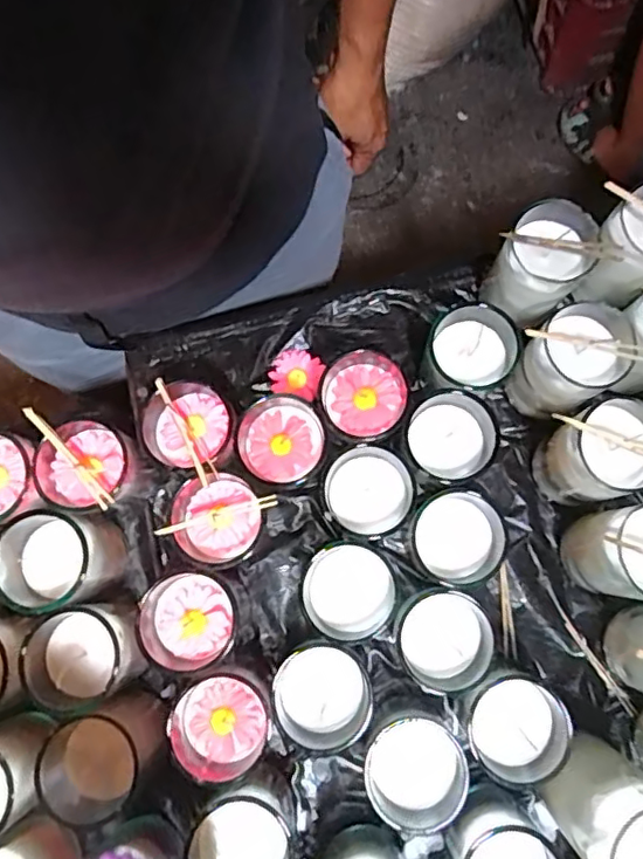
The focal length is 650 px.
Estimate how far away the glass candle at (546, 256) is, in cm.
53.6
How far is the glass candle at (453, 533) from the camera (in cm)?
52.6
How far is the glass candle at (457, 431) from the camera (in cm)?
53.2
